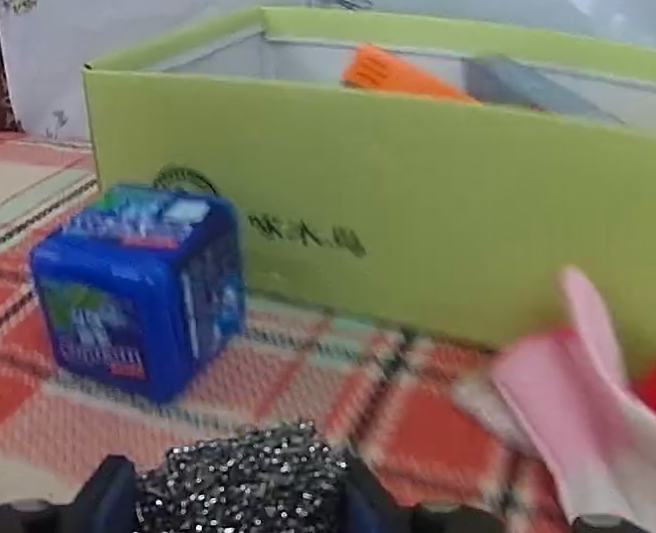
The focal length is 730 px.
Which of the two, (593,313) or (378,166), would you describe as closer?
(593,313)

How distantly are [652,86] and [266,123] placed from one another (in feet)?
0.669

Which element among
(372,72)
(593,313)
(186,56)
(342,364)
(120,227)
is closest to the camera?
(593,313)

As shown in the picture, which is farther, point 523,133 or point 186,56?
point 186,56

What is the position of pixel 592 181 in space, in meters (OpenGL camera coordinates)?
(0.082, 0.026, -0.219)

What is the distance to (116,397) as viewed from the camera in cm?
24.3

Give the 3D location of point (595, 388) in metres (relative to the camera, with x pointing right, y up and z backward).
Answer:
(0.079, -0.035, -0.205)

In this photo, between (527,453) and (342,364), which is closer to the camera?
(527,453)

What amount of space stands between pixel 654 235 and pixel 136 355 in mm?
169

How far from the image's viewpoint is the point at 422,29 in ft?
1.223

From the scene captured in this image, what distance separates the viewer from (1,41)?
1.547 ft

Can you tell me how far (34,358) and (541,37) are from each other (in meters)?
0.279

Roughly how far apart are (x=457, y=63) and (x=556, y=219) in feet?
0.553

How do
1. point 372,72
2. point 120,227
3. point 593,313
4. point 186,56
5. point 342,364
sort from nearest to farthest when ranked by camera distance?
point 593,313 < point 120,227 < point 342,364 < point 372,72 < point 186,56

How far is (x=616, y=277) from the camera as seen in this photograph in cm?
23.0

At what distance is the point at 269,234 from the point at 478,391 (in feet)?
0.320

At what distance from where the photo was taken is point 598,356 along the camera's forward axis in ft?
0.682

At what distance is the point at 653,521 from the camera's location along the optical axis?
176 millimetres

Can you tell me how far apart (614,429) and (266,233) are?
0.146 m

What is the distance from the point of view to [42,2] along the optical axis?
446 mm

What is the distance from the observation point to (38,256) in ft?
0.759

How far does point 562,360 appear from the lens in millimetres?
225

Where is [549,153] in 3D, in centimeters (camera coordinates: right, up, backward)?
(6.9, 3.5, -22.1)
